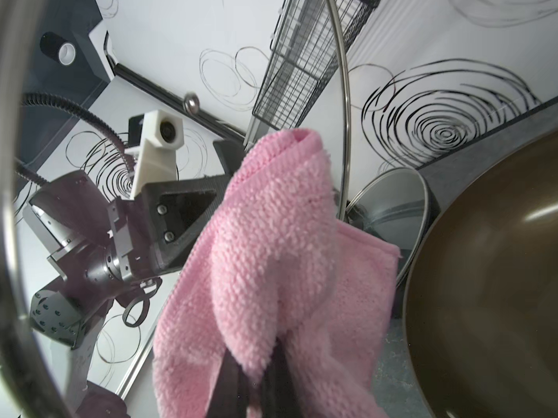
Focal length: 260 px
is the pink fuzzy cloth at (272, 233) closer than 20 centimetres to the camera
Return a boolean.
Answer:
true
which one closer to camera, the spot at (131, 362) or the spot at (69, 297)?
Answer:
the spot at (69, 297)
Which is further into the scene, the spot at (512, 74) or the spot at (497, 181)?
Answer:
the spot at (512, 74)
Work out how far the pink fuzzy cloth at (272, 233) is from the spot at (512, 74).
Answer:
about 56.8 centimetres
